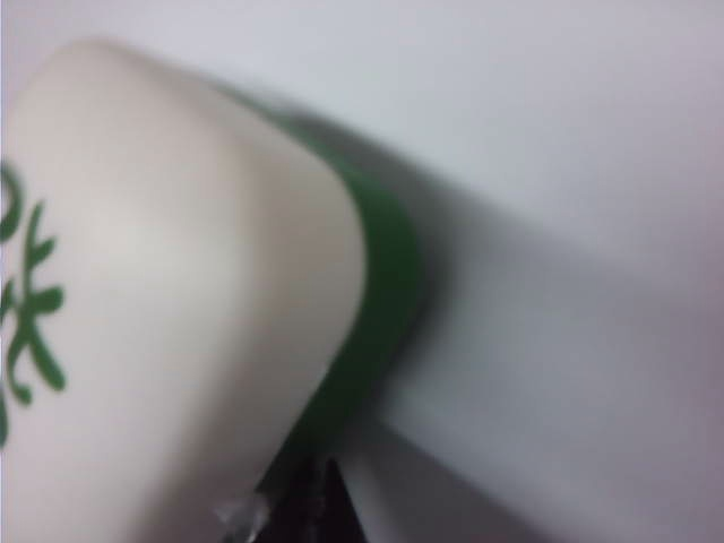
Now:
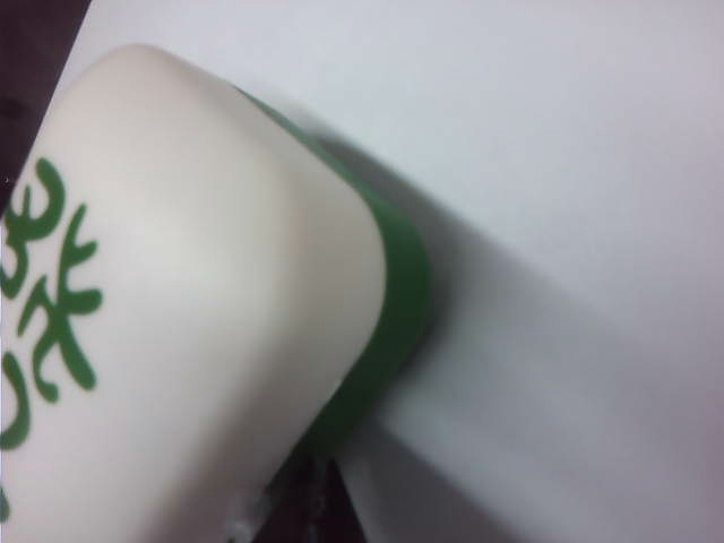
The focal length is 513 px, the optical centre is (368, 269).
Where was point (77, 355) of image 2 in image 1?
moved
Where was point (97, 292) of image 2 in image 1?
moved
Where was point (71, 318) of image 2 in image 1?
moved
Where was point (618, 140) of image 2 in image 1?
out of view
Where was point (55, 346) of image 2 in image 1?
moved
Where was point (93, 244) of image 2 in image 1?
moved
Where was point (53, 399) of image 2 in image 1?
moved
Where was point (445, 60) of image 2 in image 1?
out of view
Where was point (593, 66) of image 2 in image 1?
out of view
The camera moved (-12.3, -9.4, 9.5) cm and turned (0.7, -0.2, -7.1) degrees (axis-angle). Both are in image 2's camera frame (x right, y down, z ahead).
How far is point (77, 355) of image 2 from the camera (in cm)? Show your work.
Same point in image 1: it moved, so can't triangulate
Depth ~ 8.0 cm
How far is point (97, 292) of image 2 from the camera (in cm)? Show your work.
Same point in image 1: it moved, so can't triangulate
Depth ~ 7.9 cm
